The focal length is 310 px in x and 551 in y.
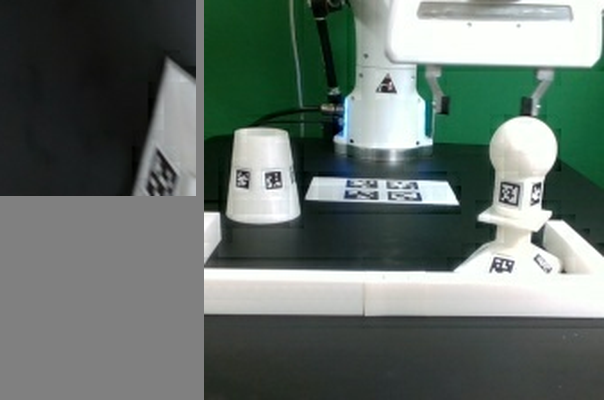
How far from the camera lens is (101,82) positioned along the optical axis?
223 millimetres

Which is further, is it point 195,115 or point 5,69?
point 5,69

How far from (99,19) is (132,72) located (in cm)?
3.0

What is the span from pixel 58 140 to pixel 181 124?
0.289 feet

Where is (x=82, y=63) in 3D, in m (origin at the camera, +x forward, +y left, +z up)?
(0.222, 0.010, 0.013)

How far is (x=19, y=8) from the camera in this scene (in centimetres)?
22.2

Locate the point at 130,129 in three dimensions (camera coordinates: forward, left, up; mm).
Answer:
(225, -23, -12)

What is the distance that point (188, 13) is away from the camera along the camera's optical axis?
8.09 inches

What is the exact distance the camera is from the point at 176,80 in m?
0.204

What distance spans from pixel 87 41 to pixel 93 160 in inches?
1.96

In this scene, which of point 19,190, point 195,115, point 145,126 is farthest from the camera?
point 19,190

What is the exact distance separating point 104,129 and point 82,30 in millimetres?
41

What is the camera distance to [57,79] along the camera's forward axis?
22.7 centimetres

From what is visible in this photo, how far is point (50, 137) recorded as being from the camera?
9.25 inches

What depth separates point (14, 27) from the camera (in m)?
0.225

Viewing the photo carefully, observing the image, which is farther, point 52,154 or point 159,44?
point 52,154

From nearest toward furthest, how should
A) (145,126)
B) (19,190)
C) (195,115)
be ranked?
1. (195,115)
2. (145,126)
3. (19,190)

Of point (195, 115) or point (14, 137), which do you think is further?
point (14, 137)

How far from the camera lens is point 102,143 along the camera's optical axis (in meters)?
0.230

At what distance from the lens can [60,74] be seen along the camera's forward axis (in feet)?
0.741

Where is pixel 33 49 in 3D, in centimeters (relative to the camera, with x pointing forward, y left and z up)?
(22.6, 4.3, 1.8)
